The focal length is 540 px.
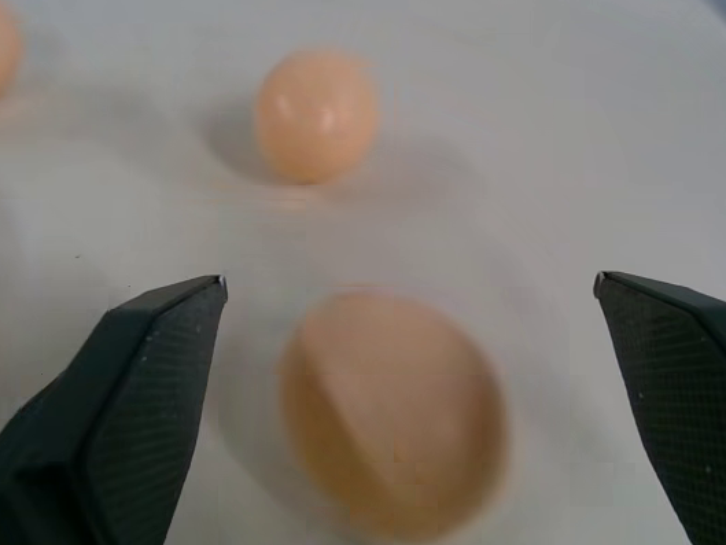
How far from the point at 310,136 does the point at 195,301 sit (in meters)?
0.09

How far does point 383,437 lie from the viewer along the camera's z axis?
11.3cm

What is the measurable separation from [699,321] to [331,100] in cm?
12.6

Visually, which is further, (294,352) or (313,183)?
(313,183)

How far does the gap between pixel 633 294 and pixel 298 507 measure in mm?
74

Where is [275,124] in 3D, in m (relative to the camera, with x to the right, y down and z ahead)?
(-0.027, -0.046, 0.168)

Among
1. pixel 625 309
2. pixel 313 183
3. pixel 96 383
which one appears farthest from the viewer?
pixel 313 183

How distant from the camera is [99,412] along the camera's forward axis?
62 mm

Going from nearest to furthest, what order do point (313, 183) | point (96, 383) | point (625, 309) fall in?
point (96, 383)
point (625, 309)
point (313, 183)

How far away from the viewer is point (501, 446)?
11.6 cm

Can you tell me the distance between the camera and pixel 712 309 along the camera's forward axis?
0.242 ft

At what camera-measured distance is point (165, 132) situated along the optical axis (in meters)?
0.20

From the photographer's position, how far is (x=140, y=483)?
69mm

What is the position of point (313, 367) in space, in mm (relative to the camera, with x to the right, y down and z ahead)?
(-11, 21, 120)

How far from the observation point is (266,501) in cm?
10.6

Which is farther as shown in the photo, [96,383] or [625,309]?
[625,309]

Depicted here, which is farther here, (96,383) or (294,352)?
(294,352)

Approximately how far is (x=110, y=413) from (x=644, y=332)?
0.08m

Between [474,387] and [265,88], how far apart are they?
0.11m

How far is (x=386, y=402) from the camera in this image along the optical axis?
0.12 m

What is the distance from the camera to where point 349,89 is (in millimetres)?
171

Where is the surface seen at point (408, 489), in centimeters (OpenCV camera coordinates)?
(0.9, 4.3, 10.8)
